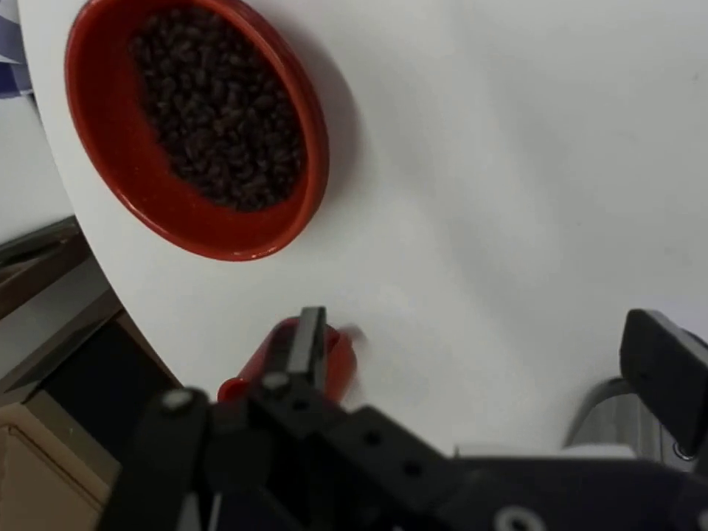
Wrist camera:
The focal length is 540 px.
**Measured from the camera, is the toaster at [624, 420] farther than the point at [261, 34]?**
yes

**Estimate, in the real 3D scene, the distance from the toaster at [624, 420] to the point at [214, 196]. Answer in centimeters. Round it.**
31 centimeters

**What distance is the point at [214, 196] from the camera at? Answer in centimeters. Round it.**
37 centimeters

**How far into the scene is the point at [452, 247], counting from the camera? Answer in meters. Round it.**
0.36 meters

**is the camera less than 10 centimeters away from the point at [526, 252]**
no

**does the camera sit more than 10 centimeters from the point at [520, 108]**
yes

